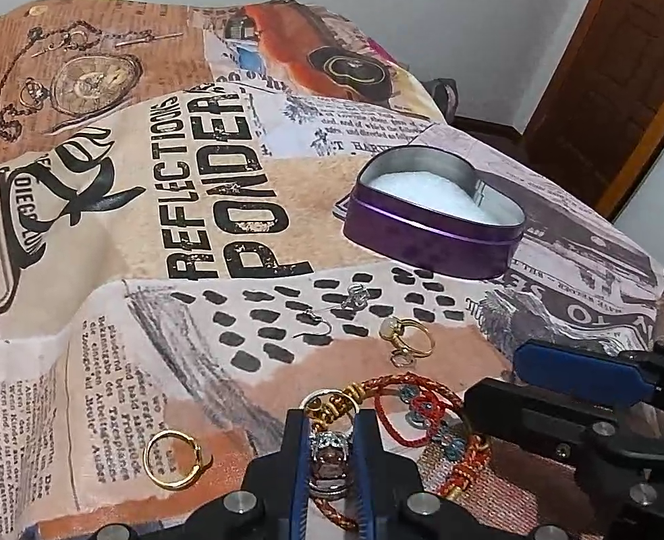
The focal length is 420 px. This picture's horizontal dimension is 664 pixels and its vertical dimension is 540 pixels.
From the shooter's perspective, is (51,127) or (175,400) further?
(51,127)

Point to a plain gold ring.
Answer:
(171, 460)

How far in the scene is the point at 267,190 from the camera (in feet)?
0.812

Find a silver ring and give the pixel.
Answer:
(329, 463)

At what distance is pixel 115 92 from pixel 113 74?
5.0 cm

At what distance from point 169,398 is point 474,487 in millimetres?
107

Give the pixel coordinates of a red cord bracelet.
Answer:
(400, 418)

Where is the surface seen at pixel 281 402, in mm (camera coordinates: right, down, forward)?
(-18, 46, 138)

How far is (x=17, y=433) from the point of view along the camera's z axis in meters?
0.120

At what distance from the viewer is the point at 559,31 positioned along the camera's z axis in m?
1.673

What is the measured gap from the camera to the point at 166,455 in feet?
0.376

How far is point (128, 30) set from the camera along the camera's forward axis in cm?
49.7

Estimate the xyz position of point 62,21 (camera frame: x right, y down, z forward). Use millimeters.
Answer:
(-397, -389, 442)

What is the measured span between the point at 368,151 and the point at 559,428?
253 millimetres

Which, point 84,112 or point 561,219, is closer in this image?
point 561,219

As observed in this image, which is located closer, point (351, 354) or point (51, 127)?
point (351, 354)

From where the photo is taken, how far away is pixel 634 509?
58mm

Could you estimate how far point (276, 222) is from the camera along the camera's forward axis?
224 millimetres

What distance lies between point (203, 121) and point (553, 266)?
0.257m

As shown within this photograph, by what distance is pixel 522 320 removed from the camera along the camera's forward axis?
0.201 m
